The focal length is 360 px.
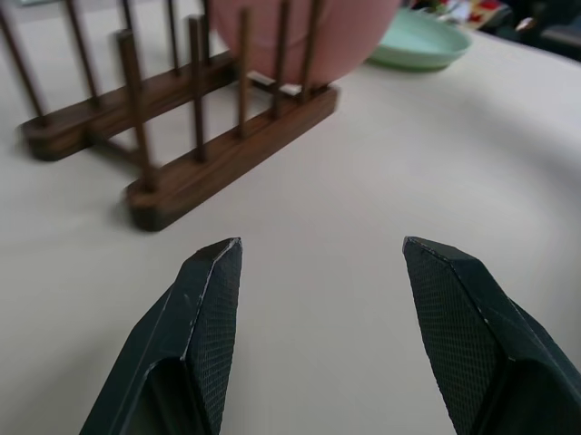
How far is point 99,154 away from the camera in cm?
23.2

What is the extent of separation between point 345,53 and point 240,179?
0.121 meters

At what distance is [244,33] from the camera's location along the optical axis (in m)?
0.189

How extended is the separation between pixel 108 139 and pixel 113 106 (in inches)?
1.33

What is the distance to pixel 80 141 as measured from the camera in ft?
0.751

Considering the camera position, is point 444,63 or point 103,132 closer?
point 103,132

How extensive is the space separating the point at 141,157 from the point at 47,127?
93 millimetres

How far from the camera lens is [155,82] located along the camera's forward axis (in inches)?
10.77

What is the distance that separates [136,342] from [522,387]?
0.067 metres

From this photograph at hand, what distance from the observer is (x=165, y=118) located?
0.271 metres

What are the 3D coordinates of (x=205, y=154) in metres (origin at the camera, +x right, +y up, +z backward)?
(-0.049, 0.037, -0.207)

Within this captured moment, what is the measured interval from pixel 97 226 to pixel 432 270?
0.558 feet

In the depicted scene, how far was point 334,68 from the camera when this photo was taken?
0.883 feet

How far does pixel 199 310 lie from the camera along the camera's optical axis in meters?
0.066

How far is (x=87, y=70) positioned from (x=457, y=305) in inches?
9.74

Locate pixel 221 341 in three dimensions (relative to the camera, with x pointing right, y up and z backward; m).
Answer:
(-0.015, -0.026, -0.077)

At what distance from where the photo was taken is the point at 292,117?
0.264 meters

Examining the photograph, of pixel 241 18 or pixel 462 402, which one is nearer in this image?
pixel 462 402

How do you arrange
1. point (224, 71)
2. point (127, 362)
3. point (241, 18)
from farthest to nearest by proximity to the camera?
point (224, 71) > point (241, 18) > point (127, 362)

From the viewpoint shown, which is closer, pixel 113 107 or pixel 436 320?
pixel 436 320

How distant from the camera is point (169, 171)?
0.657ft

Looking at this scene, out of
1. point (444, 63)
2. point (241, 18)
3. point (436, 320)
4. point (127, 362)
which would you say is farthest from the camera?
point (444, 63)

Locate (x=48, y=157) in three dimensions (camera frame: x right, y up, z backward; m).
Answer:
(-0.149, 0.038, -0.219)
